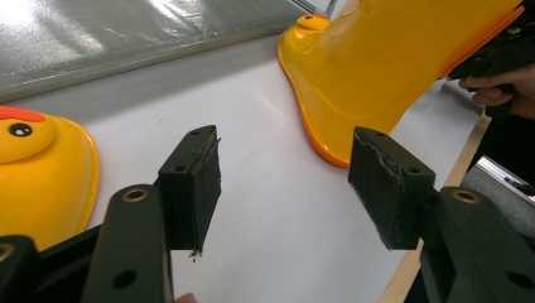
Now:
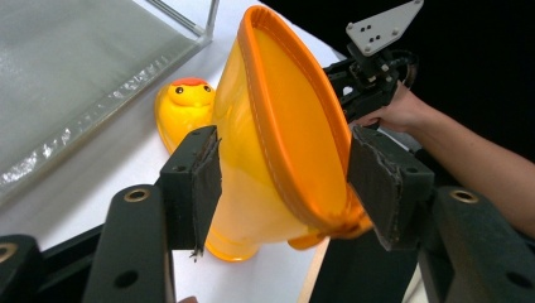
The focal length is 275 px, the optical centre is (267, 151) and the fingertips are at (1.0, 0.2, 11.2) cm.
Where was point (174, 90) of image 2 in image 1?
[304, 17]
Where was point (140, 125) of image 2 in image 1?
[263, 53]
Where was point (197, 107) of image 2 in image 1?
[321, 31]
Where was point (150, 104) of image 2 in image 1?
[273, 43]
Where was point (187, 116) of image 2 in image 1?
[311, 38]
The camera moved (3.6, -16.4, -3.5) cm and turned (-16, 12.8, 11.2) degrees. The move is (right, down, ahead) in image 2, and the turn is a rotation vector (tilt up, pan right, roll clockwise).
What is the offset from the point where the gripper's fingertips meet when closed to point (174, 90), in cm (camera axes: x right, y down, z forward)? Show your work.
Same point in image 1: (304, 17)
Lens distortion: small
With the camera's turn undone = (304, 17) rotated by (16, -12.8, -11.2) degrees = (202, -97)
Disparity in y = -97 - 90 = -187 px
Pixels from centre = -97 - 151 = -248 px
Depth = (focal length * move down - pixels from centre * move ahead) / disparity = (275 * (-16.4) - (-248) * (-3.5)) / (-187) = (-4510 - 868) / (-187) = -5378 / (-187) = 28.8 cm
Right of the camera = (x - centre x) * depth / focal length = (174 - 267) * 28.8 / 275 = -9.7 cm
Down from the camera = (y - centre y) * depth / focal length = (90 - 151) * 28.8 / 275 = -6.4 cm
From the fingertips = (right, down, depth) - fingertips = (-9.7, -6.4, 28.8) - (1.0, 0.2, 11.2) = (-10.7, -6.6, 17.6) cm
Between the fingers? no
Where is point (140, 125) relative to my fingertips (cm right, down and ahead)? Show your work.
Same point in image 1: (263, 53)
Lens distortion: small
With the camera's turn undone = (263, 53) rotated by (16, -12.8, -11.2) degrees = (163, -42)
Disparity in y = -42 - 125 = -167 px
Pixels from centre = -42 - 151 = -193 px
Depth = (focal length * move down - pixels from centre * move ahead) / disparity = (275 * (-16.4) - (-193) * (-3.5)) / (-167) = (-4510 - 675.5) / (-167) = -5185.5 / (-167) = 31.1 cm
Right of the camera = (x - centre x) * depth / focal length = (140 - 267) * 31.1 / 275 = -14.4 cm
Down from the camera = (y - centre y) * depth / focal length = (125 - 151) * 31.1 / 275 = -2.9 cm
From the fingertips = (right, down, depth) - fingertips = (-14.4, -2.9, 31.1) - (1.0, 0.2, 11.2) = (-15.4, -3.1, 19.9) cm
Between the fingers? no
